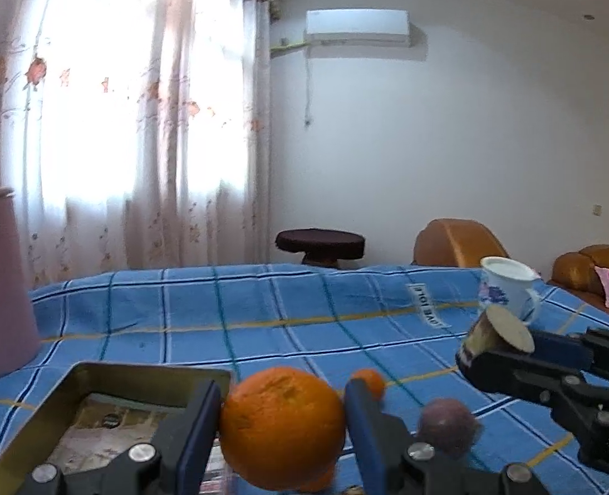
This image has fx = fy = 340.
**I want to know how far point (222, 155) is from the camera. Use centimeters. Digits only.**
207.3

**I want to know how far point (381, 161) is from the camera. Use centimeters. Digits only.**
253.8

**I want to know how far the purple fruit located at (446, 425) is from the camera. Use centimeters. Digits only.**
20.2

